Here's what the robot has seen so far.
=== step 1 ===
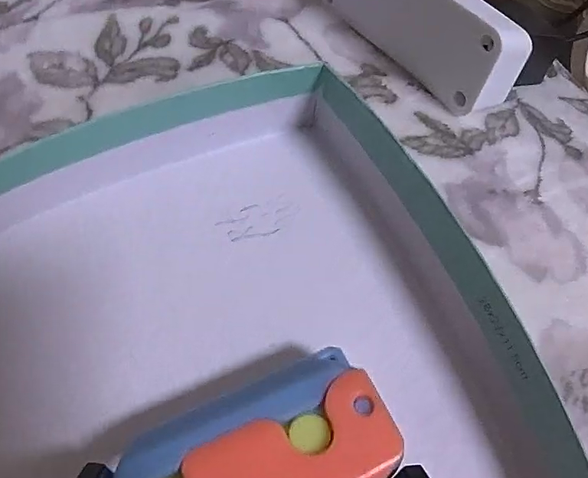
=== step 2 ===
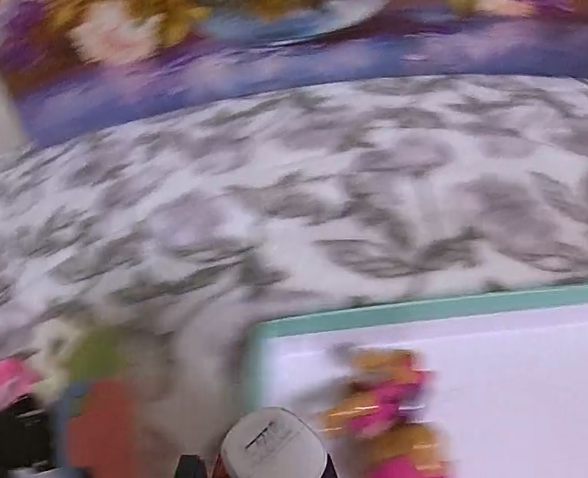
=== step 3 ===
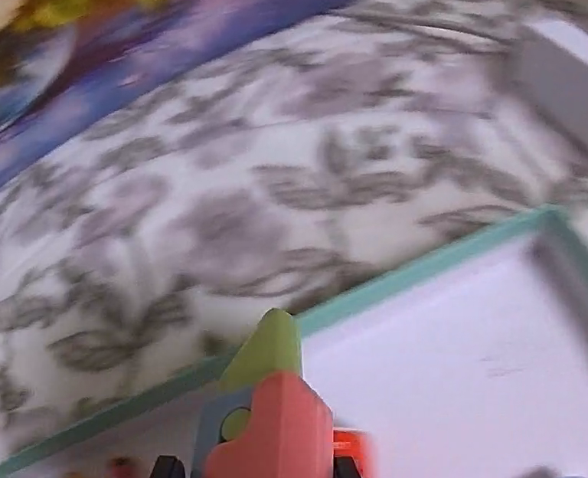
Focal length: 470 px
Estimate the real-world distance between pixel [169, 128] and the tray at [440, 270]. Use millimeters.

217mm

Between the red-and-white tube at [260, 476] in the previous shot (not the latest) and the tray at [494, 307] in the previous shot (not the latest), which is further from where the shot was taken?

the tray

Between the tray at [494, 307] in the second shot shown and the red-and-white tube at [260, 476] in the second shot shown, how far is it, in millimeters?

168mm

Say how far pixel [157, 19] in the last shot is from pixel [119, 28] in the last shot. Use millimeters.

29mm

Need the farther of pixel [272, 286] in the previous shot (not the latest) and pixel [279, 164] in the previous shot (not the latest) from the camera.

pixel [279, 164] in the previous shot (not the latest)

